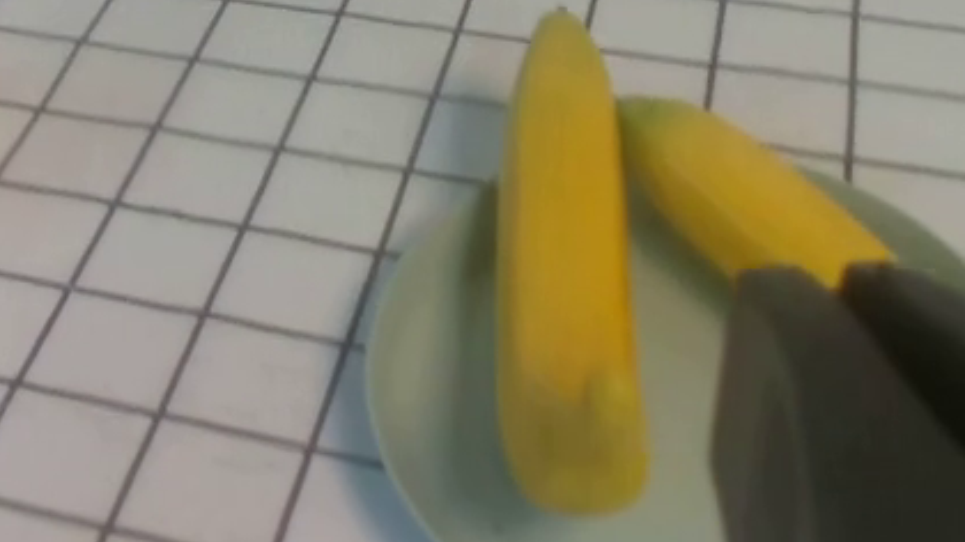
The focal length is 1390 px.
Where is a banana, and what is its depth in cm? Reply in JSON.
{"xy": [573, 423], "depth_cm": 33.7}
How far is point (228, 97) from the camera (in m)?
0.54
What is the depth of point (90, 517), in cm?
40.5
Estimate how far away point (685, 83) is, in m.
0.53
